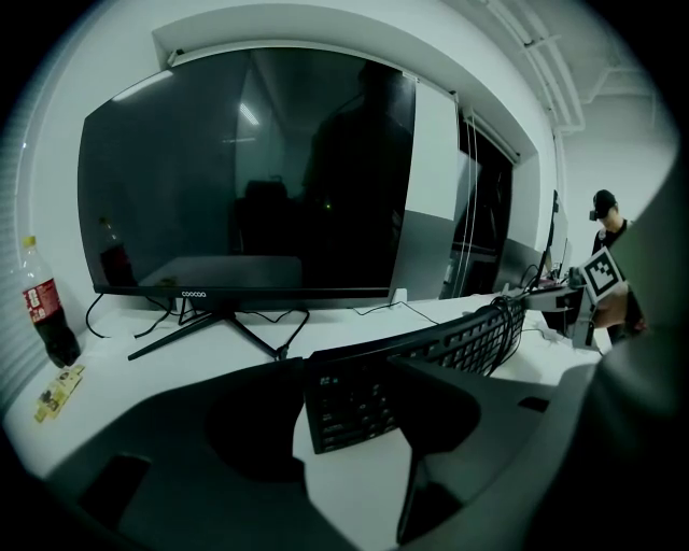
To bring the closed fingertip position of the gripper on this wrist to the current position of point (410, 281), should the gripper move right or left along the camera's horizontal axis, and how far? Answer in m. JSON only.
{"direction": "right", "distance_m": 0.171}

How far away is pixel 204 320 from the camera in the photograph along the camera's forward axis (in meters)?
0.27

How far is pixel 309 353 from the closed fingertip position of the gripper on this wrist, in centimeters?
17.9

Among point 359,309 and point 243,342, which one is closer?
point 243,342

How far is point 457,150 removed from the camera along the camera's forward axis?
0.55 metres

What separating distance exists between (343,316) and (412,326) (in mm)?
163

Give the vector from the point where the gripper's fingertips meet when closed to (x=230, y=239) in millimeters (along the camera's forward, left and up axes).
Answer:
(73, 152, 101)

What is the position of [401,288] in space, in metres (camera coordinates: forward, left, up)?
(0.412, -0.152, -0.033)

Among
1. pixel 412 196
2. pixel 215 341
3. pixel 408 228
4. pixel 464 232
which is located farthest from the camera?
pixel 464 232

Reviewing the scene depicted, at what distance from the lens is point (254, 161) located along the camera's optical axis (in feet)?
0.51

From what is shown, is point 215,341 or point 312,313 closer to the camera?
point 215,341

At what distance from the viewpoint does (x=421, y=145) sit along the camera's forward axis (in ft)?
1.66

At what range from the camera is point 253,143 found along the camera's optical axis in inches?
5.71

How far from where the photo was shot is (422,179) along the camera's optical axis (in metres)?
0.55

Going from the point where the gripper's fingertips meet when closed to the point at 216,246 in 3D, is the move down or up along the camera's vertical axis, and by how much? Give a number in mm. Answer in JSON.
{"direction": "up", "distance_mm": 92}

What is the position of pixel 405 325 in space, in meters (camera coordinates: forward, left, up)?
(0.355, -0.144, -0.114)

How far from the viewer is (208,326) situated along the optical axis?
0.904 ft

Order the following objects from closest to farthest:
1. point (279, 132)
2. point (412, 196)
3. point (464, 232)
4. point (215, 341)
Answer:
point (279, 132) → point (215, 341) → point (412, 196) → point (464, 232)

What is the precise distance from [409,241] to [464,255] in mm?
766

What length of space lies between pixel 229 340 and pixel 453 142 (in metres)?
1.06

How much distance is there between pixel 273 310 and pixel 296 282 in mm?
181

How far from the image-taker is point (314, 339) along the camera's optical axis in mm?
295

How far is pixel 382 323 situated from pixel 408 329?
0.197ft

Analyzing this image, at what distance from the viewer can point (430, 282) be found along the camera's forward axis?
433 mm

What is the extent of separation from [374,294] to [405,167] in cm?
19.8

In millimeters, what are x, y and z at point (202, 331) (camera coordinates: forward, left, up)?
(258, 280, -111)
